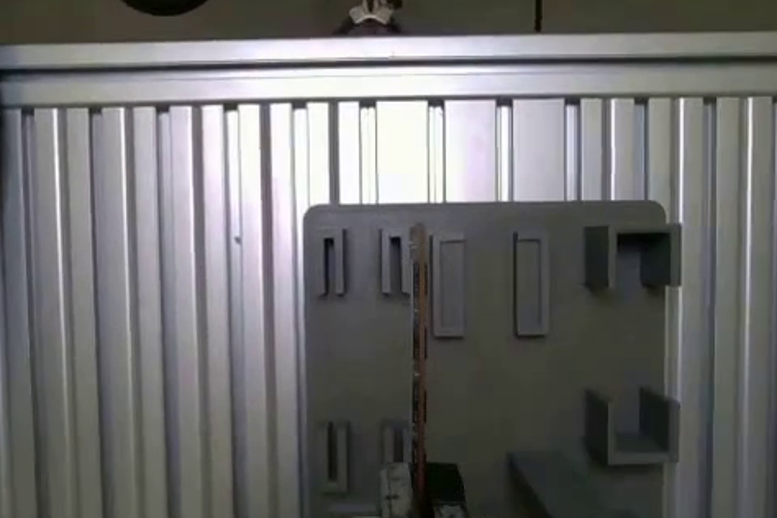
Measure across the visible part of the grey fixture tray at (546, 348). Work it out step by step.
Physical span ~ 20.4 cm
Edge pixels: (307, 373), (661, 373)
Span in the image = 661 - 307 = 354 px
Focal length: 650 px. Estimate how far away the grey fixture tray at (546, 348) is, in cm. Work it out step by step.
Depth = focal length * physical span / span in the image = 650 * 20.4 / 354 = 37.5 cm
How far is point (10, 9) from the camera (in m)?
1.21
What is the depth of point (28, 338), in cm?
37.9
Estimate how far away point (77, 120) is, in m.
0.37
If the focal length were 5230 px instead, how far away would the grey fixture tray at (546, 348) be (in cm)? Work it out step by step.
Depth = focal length * physical span / span in the image = 5230 * 20.4 / 354 = 301.4 cm
